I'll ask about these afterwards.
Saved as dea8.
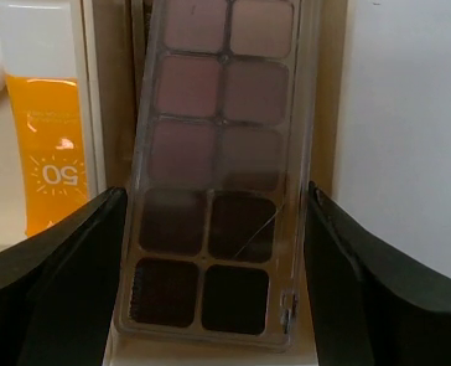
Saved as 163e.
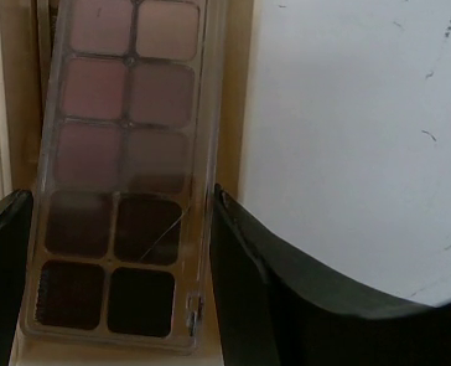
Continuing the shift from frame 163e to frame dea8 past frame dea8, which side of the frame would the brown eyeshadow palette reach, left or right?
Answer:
Right.
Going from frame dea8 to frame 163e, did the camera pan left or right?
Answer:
Right.
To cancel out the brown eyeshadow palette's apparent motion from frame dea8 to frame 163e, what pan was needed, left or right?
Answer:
Left.
